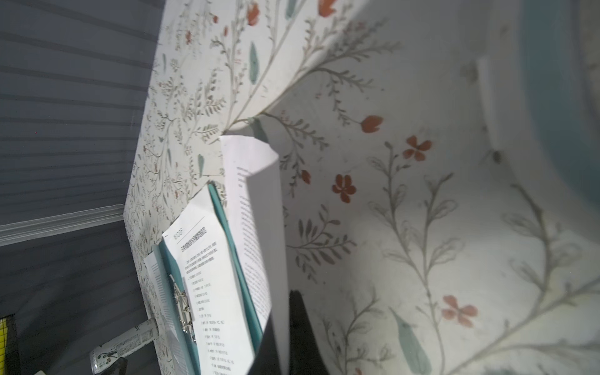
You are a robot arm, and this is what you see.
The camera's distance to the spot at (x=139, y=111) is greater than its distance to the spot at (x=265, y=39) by 0.314m.
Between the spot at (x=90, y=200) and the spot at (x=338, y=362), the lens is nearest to the spot at (x=338, y=362).
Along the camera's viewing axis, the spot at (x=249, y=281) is 0.230m out.
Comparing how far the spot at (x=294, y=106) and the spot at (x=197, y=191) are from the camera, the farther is the spot at (x=197, y=191).
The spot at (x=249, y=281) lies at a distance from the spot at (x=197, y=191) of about 0.138m.
